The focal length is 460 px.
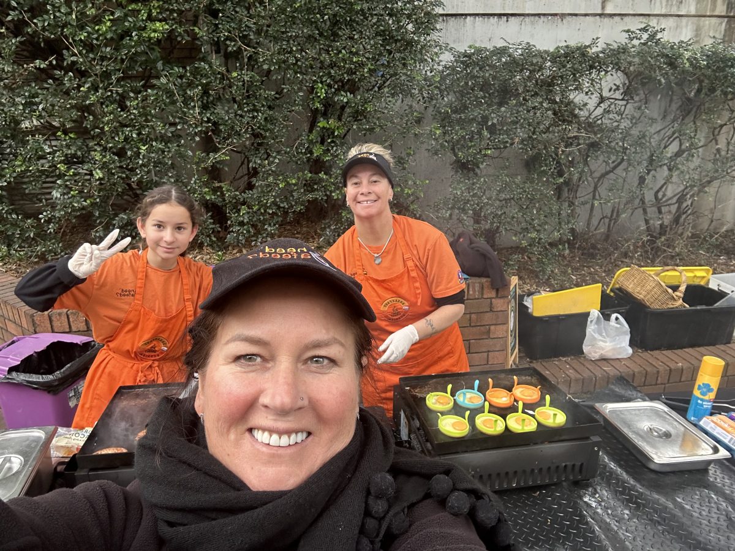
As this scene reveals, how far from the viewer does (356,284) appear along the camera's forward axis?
106cm

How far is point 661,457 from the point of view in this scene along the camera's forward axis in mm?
1564

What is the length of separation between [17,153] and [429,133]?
3.61 meters

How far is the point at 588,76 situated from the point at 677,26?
6.84 feet

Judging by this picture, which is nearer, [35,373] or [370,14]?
[35,373]

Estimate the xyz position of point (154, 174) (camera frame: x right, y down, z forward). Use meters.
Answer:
(-1.90, -0.90, 4.12)

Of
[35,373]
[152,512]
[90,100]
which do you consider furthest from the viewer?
[90,100]

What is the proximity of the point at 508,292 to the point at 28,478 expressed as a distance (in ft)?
10.5

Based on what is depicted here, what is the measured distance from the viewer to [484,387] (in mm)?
1700

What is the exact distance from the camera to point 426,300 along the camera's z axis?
2.62 m

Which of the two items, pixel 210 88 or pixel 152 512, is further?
pixel 210 88

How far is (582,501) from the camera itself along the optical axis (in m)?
1.45

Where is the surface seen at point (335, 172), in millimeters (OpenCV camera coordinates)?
(-300, -958, 4312)

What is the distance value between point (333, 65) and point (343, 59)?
13 cm

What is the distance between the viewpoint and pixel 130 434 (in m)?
1.47

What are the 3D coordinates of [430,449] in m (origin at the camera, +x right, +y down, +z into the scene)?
(0.19, 0.52, 1.38)

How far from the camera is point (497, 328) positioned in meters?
3.74

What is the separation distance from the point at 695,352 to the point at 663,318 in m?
0.41

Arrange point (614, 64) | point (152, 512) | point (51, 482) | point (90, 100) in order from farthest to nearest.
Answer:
point (614, 64)
point (90, 100)
point (51, 482)
point (152, 512)

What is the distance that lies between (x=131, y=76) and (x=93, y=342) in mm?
2578

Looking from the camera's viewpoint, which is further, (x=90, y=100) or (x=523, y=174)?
(x=523, y=174)

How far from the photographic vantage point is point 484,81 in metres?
4.47

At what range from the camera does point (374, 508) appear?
937 mm
